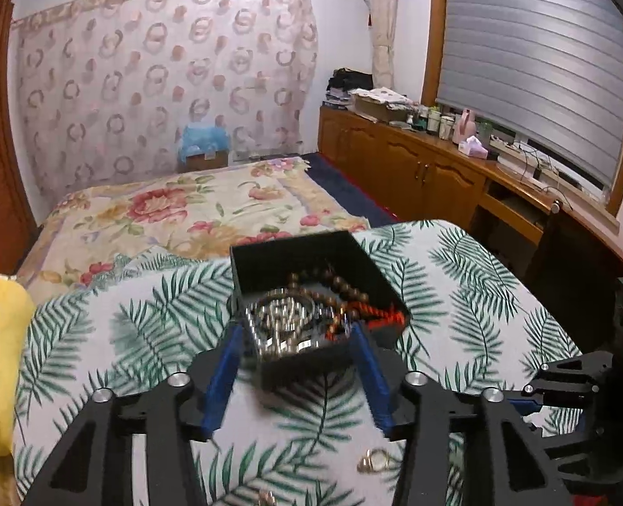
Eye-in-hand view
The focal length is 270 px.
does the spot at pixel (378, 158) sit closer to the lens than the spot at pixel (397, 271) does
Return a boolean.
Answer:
False
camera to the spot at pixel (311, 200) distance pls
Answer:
1104 millimeters.
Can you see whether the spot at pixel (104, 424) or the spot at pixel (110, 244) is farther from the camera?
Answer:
The spot at pixel (110, 244).
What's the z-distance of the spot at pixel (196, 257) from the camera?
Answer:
735 millimeters.
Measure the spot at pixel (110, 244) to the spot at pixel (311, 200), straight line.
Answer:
794 millimeters.
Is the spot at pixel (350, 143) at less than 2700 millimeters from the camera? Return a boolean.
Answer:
True
